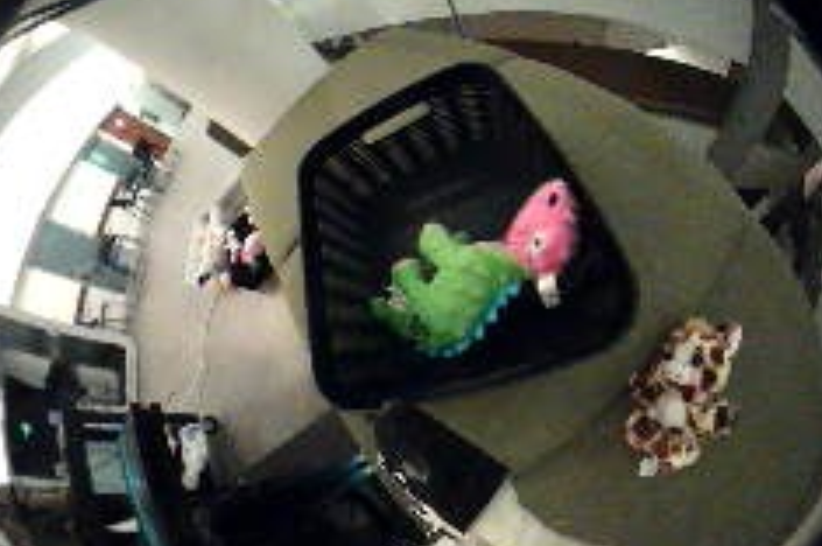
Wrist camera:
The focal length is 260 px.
Q: Width of the green plush toy located at (442, 299) please. (in centimeters) Number only.
A: 11.8
Q: Which lies at a shorter distance from the camera: the black slatted container or the green plush toy located at (442, 299)?
A: green plush toy
Q: I want to know how far the pink toy located at (540, 239) is from the camera. (in centimeters) Number only.
A: 20.1
